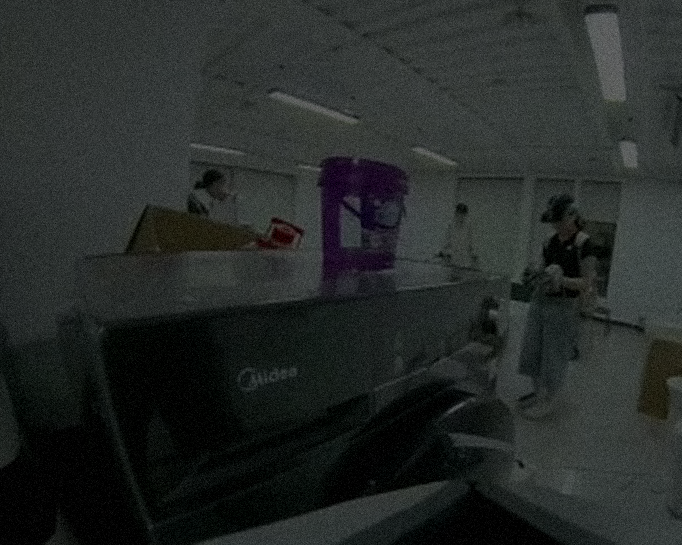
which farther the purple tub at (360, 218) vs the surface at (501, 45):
The surface at (501, 45).
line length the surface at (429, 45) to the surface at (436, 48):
6 cm.
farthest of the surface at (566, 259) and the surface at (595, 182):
The surface at (595, 182).
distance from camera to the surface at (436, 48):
265 cm.
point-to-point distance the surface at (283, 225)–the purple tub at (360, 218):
46 cm.
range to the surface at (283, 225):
100 cm.
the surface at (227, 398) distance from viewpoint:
23 cm.
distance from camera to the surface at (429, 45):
264 cm.
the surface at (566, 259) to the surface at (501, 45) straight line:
186 cm.
